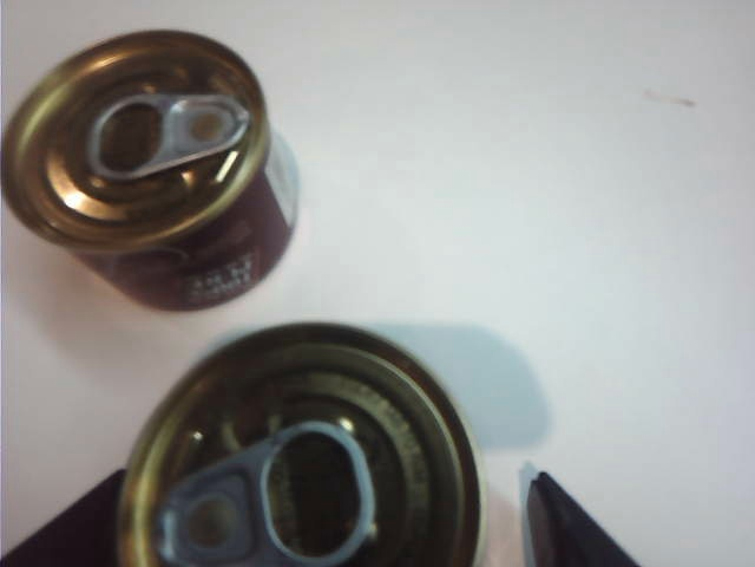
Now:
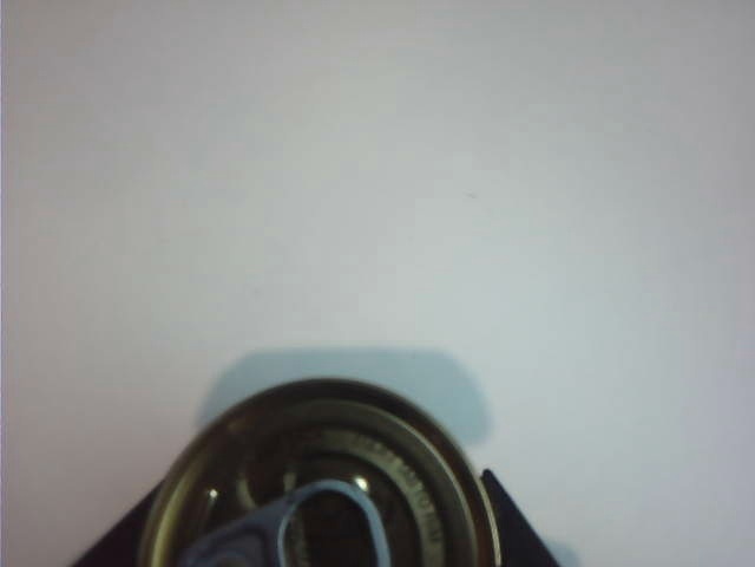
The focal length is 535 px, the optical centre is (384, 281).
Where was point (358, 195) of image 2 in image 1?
out of view
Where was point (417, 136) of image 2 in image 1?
out of view
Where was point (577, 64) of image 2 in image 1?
out of view
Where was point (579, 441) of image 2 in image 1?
[415, 118]
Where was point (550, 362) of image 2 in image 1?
[388, 57]
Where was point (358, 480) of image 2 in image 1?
moved
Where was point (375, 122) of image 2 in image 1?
out of view
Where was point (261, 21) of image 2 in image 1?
out of view
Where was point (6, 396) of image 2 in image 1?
out of view
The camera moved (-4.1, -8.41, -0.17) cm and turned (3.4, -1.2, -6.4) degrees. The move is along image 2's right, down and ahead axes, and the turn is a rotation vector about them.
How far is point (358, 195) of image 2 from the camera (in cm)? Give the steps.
Match in image 1: out of view, so can't triangulate
Estimated depth ≈ 20.2 cm
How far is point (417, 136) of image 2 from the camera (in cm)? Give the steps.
Match in image 1: out of view, so can't triangulate
Estimated depth ≈ 21.5 cm
